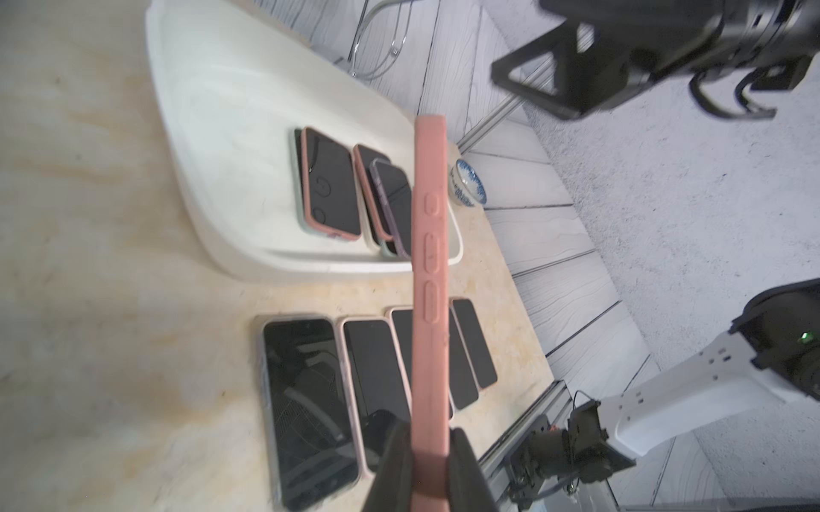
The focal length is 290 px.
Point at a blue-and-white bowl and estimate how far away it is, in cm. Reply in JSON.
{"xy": [465, 187], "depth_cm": 66.5}
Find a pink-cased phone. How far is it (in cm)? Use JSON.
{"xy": [431, 304], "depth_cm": 7.8}
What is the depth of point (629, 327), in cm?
69.8
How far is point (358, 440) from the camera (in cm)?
26.9
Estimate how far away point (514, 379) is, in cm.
56.3
